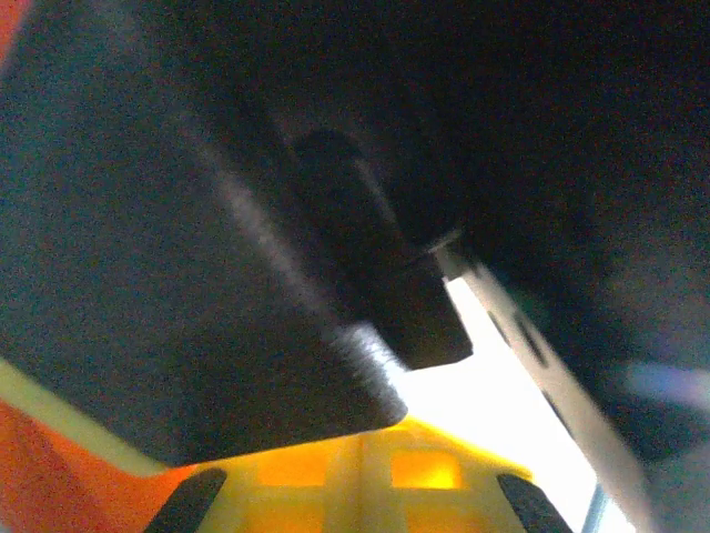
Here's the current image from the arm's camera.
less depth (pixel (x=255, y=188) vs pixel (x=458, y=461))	pixel (x=255, y=188)
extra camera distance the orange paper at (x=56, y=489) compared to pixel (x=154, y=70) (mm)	46
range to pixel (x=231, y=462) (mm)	65
